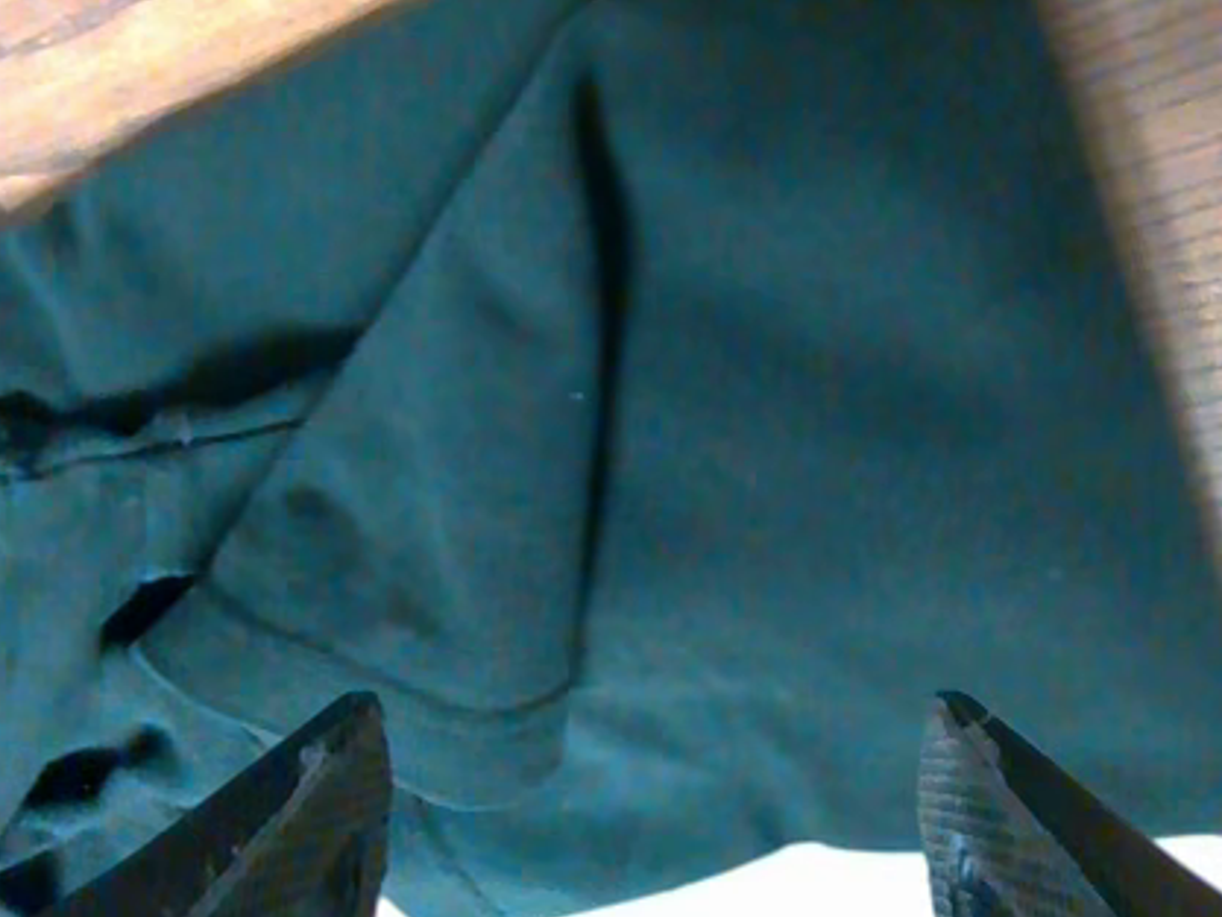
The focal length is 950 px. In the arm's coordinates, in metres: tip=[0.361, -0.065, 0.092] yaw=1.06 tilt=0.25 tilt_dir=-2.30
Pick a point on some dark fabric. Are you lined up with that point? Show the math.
Dark fabric: pixel (567, 355)
Going straight down, the gripper lands at: (781, 414)
Error right in the image ≈ -0.043 m
Error up in the image ≈ 0.009 m
Image right, in the arm's axes = (cos(yaw), sin(yaw)) = (cos(1.06), sin(1.06)) = (0.489, 0.872)
Image up, in the arm's axes = (-sin(yaw), cos(yaw)) = (-0.872, 0.489)
Move = error right × image right + error up × image up = -0.043 × (0.489, 0.872) + 0.009 × (-0.872, 0.489) = (-0.029, -0.033) m
New position = tip + move = (0.361, -0.065) + (-0.029, -0.033) = (0.332, -0.098) m
Length of the move = √((-0.029)² + (-0.033)²) = 0.044 m
Lined up (within 0.02 m)? 0.044 ≥ 0.02, so no
